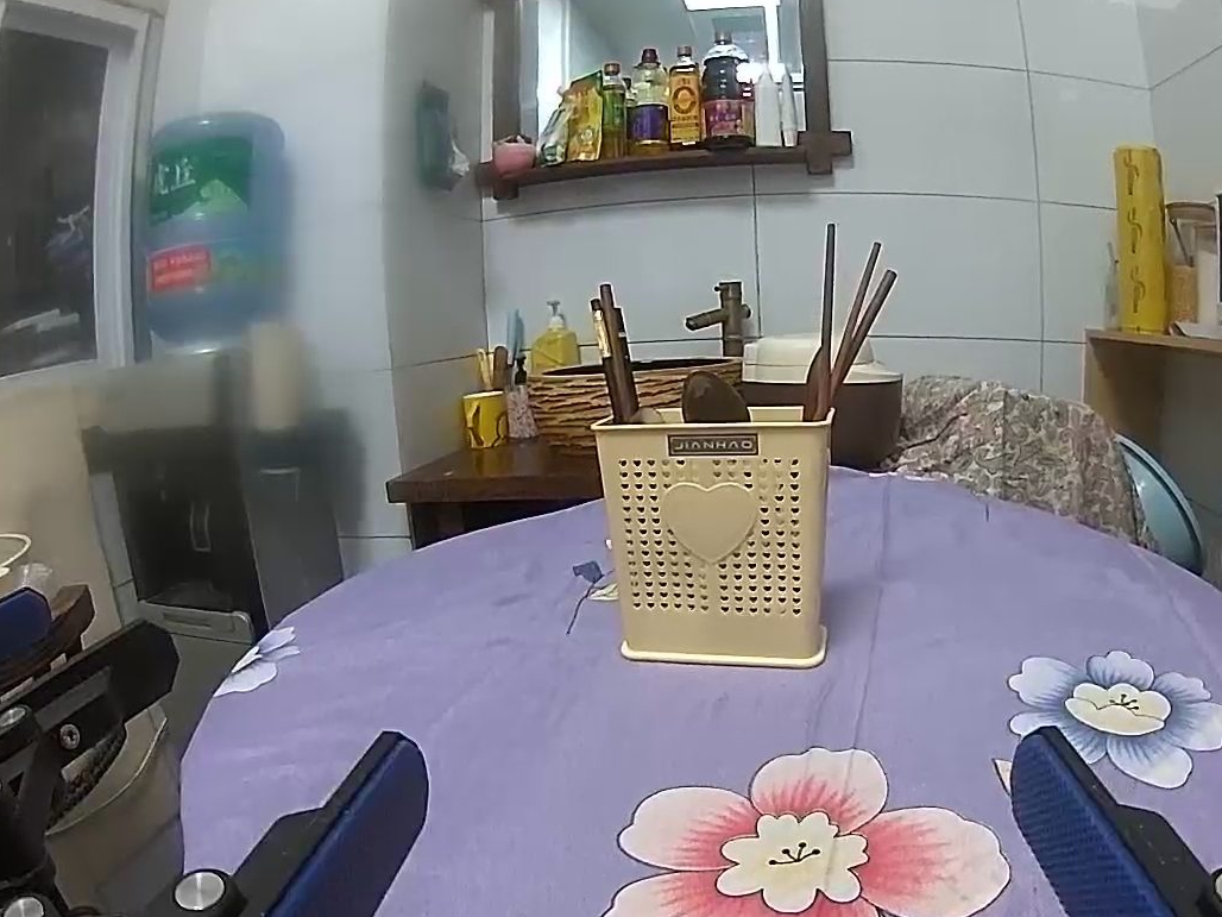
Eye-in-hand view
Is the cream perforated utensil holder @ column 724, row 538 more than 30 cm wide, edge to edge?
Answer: no
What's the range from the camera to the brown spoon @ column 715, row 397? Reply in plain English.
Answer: The estimated depth of the brown spoon @ column 715, row 397 from the camera is 41.8 cm.
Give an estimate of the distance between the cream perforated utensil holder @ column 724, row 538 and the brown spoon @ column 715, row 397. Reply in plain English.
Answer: The actual distance between the cream perforated utensil holder @ column 724, row 538 and the brown spoon @ column 715, row 397 is close to 8.3 cm.
